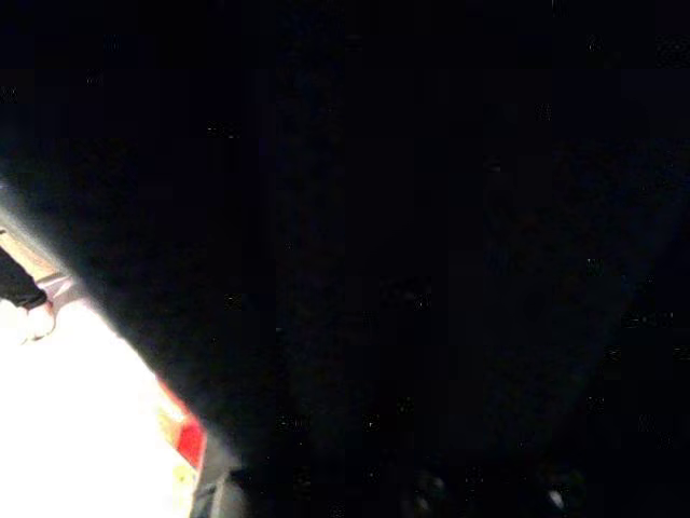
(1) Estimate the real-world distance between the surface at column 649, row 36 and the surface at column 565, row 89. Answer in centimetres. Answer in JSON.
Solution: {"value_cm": 1.2}
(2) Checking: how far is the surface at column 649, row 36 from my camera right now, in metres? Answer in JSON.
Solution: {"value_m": 0.061}
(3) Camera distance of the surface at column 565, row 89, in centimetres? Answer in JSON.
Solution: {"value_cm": 6.3}
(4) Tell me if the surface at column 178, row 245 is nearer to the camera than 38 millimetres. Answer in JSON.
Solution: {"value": false}
